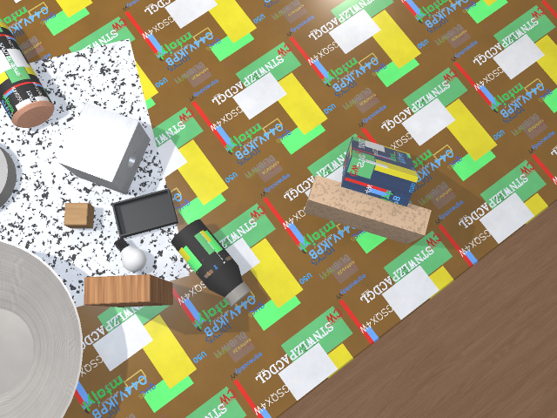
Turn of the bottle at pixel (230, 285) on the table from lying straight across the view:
50 deg
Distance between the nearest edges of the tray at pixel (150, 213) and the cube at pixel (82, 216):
1 inch
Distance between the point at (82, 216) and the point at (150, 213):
3 inches
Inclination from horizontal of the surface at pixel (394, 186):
32 deg
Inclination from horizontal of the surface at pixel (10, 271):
40 deg
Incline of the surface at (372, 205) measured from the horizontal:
0 deg
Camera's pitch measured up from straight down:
11 deg
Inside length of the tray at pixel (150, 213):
3 inches
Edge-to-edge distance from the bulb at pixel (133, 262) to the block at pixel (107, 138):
2 inches
